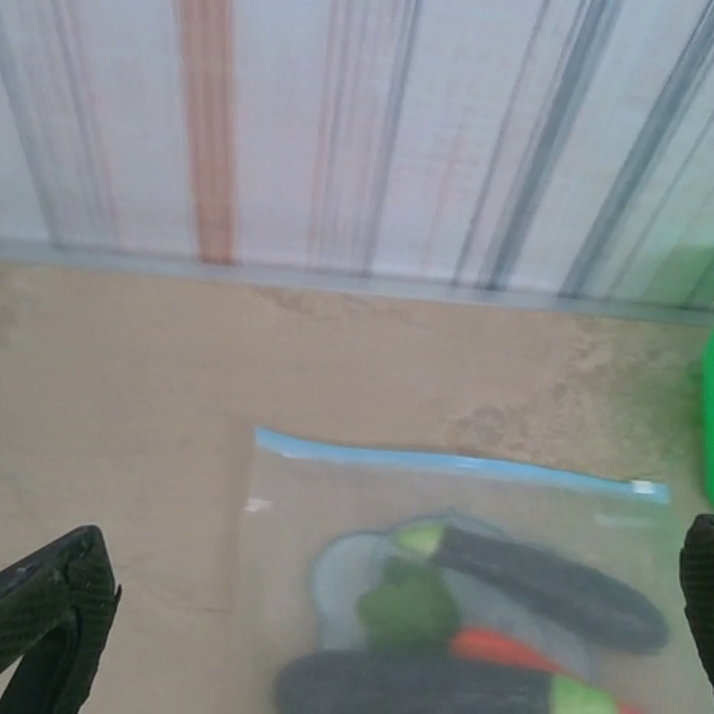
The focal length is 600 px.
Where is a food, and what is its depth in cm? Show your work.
Location: (559, 588)
Opposite edges: (423, 524), (667, 639)
Apparent size = sqrt((667 - 423)^2 + (639 - 524)^2) = 270 px
Physical size: about 16.5 cm
Distance from the camera = focal length * physical size / apparent size = 600 * 16.5 / 270 = 36.7 cm
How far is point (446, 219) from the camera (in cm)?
52.7
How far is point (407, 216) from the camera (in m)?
0.524
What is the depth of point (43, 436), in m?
0.388
